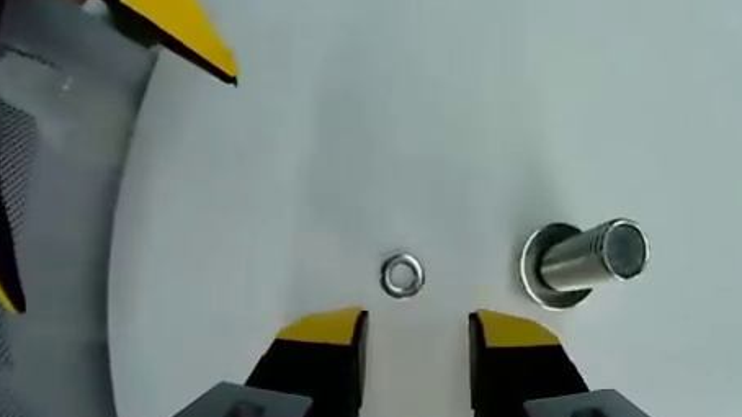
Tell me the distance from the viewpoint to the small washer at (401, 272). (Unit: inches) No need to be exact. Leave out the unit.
6
